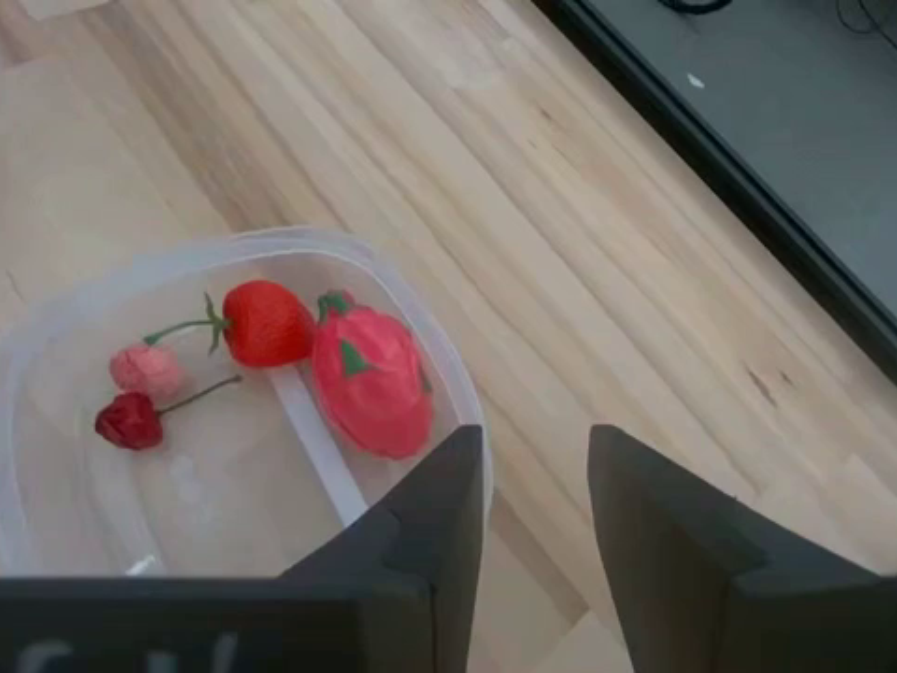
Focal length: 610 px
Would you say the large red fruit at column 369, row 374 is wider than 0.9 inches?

Yes.

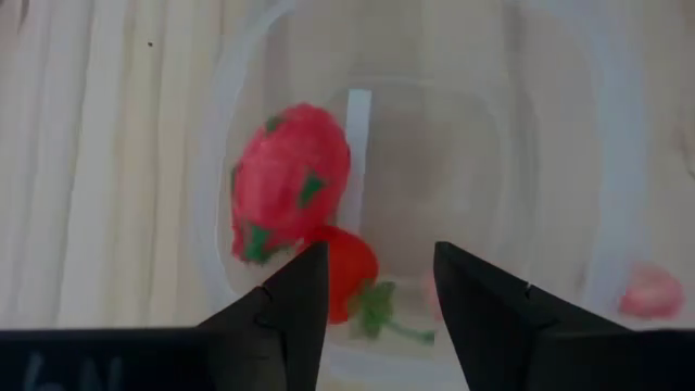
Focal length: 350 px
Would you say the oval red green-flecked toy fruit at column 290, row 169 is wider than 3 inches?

No.

